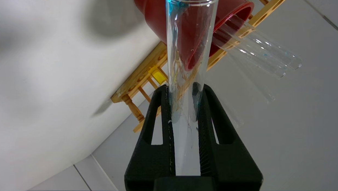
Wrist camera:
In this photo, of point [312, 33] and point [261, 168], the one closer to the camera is point [312, 33].
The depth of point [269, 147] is 45.8 cm.
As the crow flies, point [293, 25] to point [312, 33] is 4.1 cm.
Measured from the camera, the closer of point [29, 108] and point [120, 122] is point [29, 108].
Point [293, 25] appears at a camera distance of 41.5 cm.
